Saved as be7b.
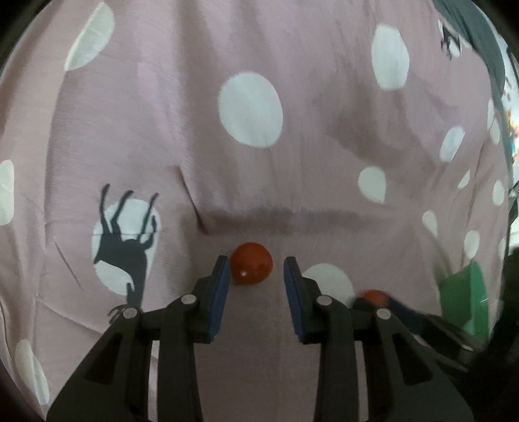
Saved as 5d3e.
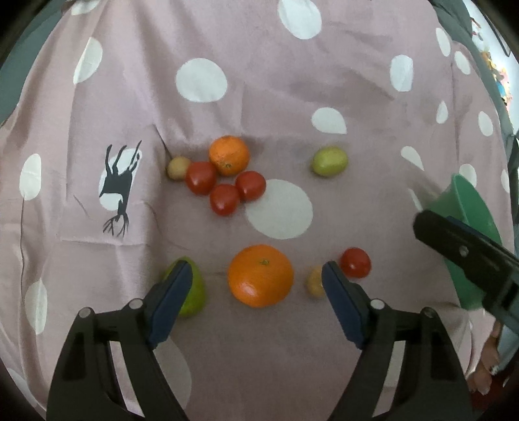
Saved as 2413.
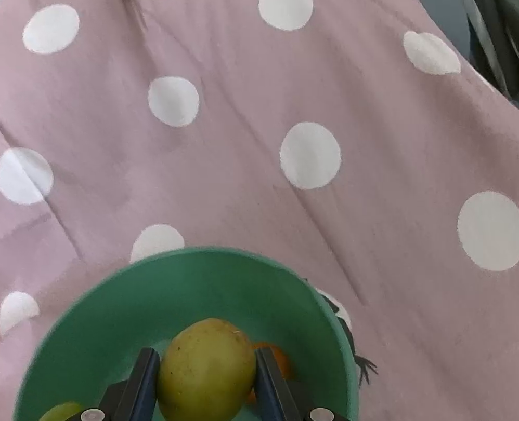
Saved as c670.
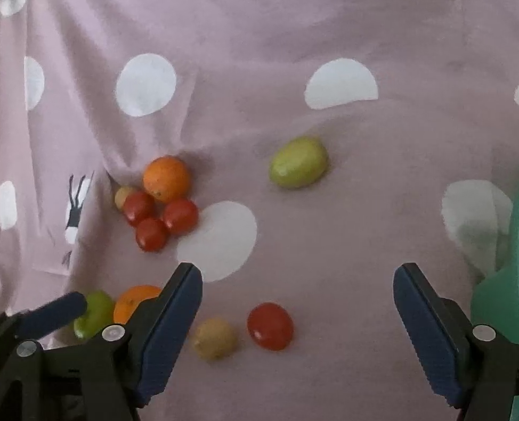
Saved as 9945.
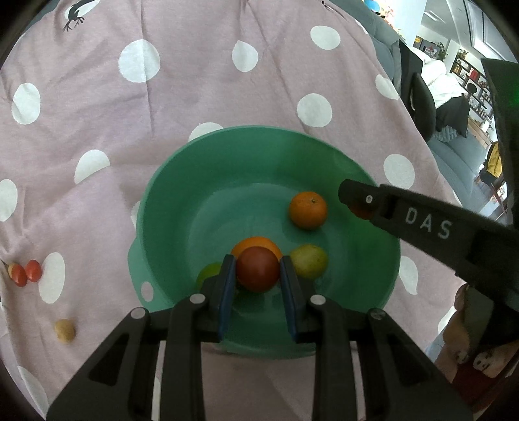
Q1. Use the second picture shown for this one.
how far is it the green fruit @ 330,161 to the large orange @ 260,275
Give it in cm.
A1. 15.1 cm.

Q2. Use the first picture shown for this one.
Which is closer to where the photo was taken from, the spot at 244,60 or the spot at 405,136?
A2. The spot at 244,60.

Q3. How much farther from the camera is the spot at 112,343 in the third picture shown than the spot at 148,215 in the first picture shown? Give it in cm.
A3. 8.3 cm.

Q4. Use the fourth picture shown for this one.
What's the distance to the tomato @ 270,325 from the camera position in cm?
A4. 17.5 cm.

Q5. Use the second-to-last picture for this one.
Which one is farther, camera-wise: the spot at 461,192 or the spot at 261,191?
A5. The spot at 261,191.

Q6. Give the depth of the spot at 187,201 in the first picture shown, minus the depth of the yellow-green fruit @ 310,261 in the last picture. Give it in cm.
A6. -3.7 cm.

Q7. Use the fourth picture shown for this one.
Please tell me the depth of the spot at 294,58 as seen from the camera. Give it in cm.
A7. 28.1 cm.

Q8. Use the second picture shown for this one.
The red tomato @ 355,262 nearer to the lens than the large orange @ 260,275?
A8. No.

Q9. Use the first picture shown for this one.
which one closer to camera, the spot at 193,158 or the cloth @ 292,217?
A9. The spot at 193,158.

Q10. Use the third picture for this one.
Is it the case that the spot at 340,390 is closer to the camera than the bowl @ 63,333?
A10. Yes.

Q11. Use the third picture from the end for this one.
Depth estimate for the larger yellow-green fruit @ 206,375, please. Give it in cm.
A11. 8.7 cm.

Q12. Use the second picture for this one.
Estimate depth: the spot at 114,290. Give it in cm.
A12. 12.2 cm.

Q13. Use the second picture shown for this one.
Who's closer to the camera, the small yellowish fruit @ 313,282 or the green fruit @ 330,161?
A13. The small yellowish fruit.

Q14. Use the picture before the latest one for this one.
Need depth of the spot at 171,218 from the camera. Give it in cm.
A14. 25.0 cm.

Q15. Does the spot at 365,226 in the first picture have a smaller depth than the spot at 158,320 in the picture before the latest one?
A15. No.

